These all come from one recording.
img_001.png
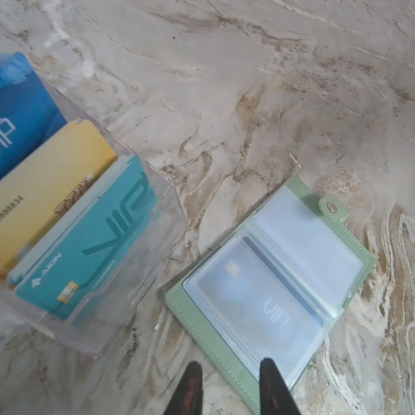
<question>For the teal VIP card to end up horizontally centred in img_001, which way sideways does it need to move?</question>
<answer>right</answer>
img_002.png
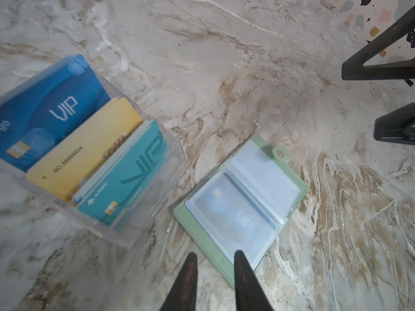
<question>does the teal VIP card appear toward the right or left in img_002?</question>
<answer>left</answer>
